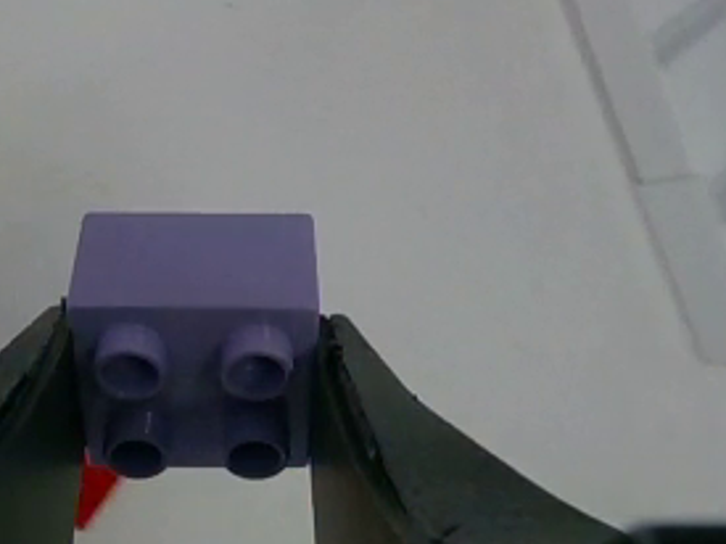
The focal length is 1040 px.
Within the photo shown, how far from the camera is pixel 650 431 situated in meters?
0.627

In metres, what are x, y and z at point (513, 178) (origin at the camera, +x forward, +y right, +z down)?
(0.557, 0.078, -0.050)

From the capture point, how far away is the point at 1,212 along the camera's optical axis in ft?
1.172

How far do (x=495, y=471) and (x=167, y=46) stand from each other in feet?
1.142

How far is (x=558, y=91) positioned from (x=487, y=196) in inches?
3.61

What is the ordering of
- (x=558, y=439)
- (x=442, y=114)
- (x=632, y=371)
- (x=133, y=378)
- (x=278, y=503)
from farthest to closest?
(x=632, y=371), (x=558, y=439), (x=442, y=114), (x=278, y=503), (x=133, y=378)

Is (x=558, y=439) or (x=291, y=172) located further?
(x=558, y=439)

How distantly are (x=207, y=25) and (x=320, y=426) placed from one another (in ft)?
1.075

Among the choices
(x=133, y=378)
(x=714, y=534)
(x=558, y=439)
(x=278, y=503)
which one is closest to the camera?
(x=714, y=534)

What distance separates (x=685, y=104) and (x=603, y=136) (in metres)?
0.088

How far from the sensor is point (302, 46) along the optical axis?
46.0 cm

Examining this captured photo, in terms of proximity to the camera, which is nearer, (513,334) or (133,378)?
(133,378)

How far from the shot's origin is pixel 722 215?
26.65 inches

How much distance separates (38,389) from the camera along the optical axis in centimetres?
10.9

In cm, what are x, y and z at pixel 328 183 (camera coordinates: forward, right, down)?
(46.7, -1.6, -4.0)

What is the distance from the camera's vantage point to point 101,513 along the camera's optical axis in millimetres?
379

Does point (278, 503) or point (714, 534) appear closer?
point (714, 534)

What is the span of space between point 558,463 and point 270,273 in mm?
461

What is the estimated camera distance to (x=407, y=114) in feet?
1.653

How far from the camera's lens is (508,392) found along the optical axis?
0.542 meters

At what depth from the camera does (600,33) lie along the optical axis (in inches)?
23.40

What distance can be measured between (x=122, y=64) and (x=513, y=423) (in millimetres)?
275

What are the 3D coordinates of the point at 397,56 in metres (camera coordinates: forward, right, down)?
(0.502, 0.016, -0.105)
